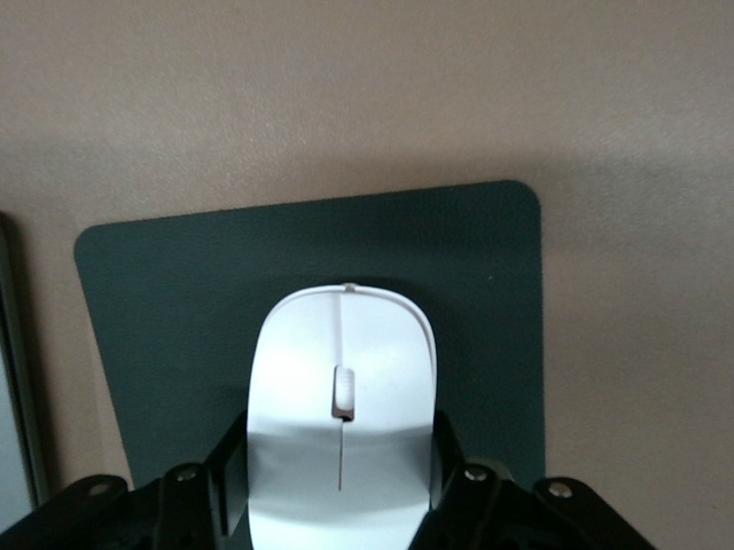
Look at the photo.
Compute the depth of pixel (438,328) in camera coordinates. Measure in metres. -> approximately 0.16 m
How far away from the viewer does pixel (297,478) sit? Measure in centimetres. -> approximately 14 cm
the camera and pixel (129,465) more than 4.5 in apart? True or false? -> true
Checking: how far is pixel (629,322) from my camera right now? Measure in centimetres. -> approximately 16 cm
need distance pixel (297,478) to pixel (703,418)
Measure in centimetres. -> approximately 16 cm
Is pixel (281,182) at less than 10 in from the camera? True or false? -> true
